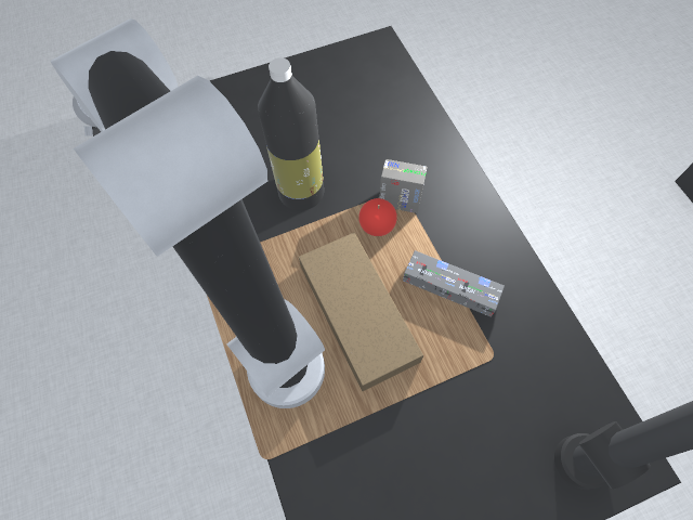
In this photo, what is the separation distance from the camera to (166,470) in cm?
139.2

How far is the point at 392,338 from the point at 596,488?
0.35 metres

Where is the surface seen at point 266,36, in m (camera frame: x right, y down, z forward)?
(-0.326, -0.915, 2.109)

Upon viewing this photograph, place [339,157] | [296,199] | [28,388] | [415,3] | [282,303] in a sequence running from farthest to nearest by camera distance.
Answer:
[415,3] > [28,388] > [339,157] > [296,199] > [282,303]

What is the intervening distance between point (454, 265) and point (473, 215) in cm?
13.7

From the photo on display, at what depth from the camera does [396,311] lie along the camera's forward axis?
0.83m

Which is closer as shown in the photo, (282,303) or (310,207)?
(282,303)

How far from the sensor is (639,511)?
1.33 m

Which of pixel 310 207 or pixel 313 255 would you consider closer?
pixel 313 255

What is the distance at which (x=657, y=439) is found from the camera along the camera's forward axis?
1.886ft

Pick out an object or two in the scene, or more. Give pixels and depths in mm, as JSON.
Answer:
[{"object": "box", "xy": [360, 311], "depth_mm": 834}, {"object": "bottle", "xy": [291, 138], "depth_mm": 785}]

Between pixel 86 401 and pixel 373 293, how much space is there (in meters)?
1.07

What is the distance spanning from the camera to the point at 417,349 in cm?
80.4

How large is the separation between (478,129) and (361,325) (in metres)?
1.29

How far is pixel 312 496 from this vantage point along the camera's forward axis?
2.487 feet

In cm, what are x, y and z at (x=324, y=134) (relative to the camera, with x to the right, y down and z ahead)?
(-4.5, -25.5, 105.1)

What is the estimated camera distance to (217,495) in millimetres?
1363

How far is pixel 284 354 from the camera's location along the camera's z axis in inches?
26.07
